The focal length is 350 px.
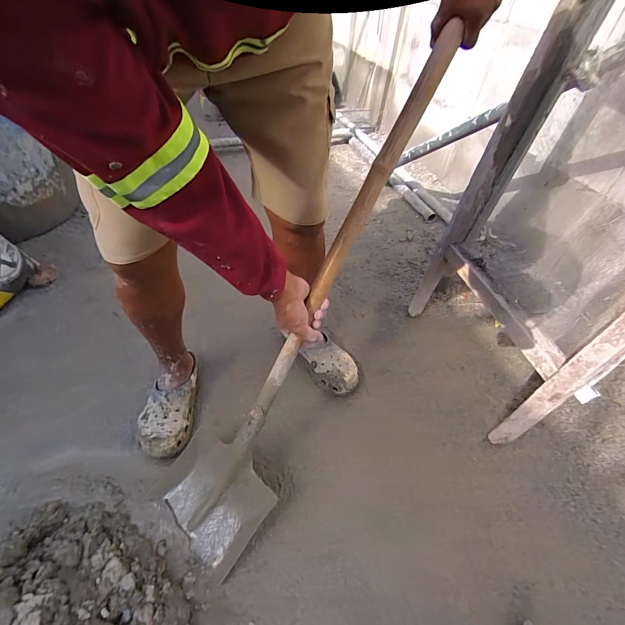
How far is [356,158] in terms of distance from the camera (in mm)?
2034

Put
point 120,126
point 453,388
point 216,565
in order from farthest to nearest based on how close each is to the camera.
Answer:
point 453,388, point 216,565, point 120,126

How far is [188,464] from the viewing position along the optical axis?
78.0 cm

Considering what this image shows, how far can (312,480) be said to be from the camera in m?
0.819

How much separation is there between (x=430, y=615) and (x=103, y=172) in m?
0.879

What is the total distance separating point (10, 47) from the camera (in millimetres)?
183

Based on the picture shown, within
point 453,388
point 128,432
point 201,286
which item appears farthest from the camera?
point 201,286

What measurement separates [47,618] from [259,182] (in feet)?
2.650

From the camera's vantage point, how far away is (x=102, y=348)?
101.7 centimetres

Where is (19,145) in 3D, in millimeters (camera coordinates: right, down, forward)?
(-966, -551, 1138)

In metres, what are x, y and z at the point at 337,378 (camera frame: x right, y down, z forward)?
(0.068, 0.184, 0.955)

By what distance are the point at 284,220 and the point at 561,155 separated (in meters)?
1.227

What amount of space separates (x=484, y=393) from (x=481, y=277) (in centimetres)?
34.8

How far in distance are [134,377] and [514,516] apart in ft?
3.305

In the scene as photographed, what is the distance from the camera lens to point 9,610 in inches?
21.16

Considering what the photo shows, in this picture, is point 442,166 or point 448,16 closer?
point 448,16

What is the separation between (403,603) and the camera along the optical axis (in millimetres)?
670

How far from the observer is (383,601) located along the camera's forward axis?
2.207 feet

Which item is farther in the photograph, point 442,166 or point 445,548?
point 442,166

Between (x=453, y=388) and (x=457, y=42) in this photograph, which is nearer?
(x=457, y=42)

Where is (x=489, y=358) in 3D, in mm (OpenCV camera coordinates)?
(555, 143, 1084)

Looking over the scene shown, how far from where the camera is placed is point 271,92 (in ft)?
1.789

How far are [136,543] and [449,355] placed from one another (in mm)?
947
